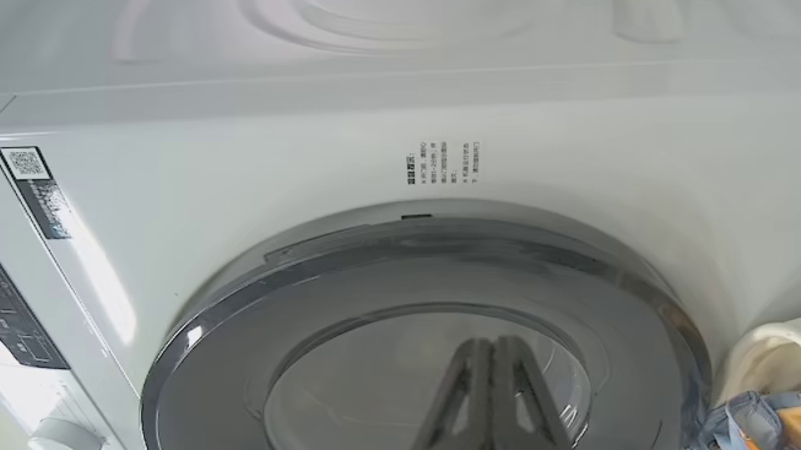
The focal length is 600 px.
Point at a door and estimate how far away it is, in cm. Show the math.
Pixel: (228, 353)
Edges: (143, 433), (693, 327)
Apparent size = √((693 − 143)² + (433 − 327)²) = 560 px
True size ≈ 43.8 cm
Depth = focal length × true size / apparent size = 600 × 43.8 / 560 = 46.9 cm
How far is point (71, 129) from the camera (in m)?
0.340
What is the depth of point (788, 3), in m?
0.515
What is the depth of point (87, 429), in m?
0.531
